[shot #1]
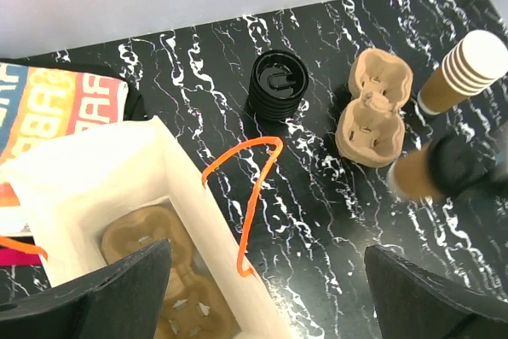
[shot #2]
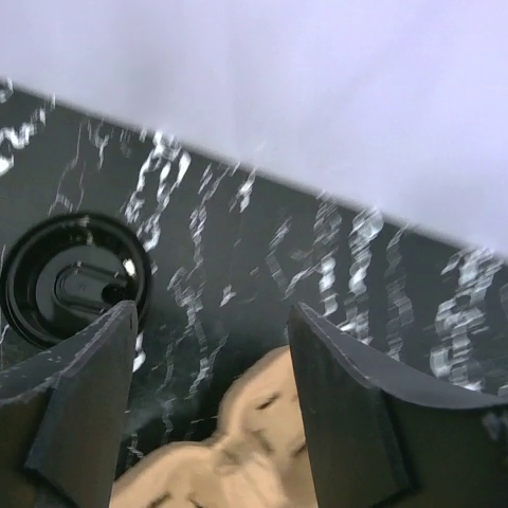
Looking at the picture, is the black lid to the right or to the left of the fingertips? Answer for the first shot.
right

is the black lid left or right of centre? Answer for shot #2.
left

